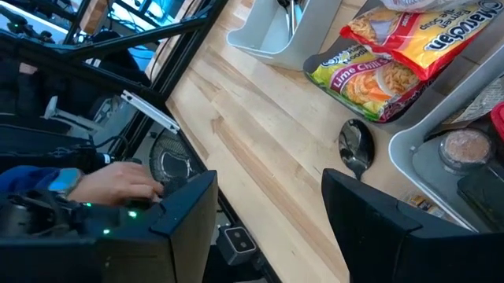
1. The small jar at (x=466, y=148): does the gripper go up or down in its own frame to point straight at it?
down
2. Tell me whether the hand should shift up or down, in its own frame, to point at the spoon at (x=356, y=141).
down
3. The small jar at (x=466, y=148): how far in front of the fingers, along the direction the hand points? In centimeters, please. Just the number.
11
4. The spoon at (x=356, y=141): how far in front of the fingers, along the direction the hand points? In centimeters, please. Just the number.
20
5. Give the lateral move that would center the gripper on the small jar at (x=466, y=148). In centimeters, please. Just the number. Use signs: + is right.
18
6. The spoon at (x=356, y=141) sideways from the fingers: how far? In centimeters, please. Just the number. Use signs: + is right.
12
